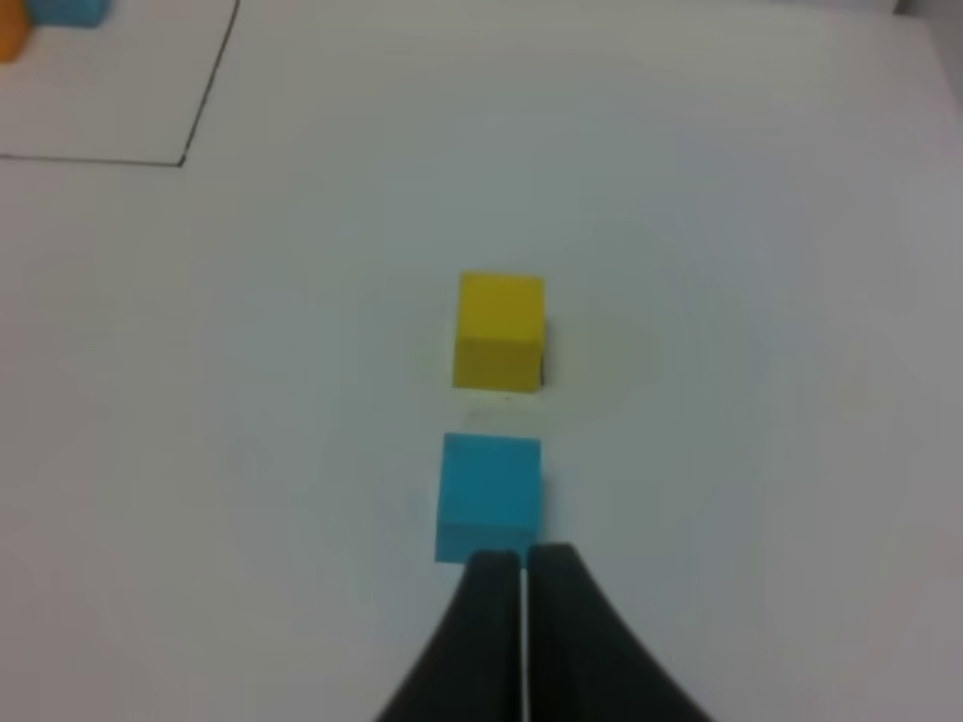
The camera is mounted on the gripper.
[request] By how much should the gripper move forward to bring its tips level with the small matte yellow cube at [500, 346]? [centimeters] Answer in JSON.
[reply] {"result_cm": 27.8}
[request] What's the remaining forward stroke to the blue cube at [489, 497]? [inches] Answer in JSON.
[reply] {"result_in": 8.2}
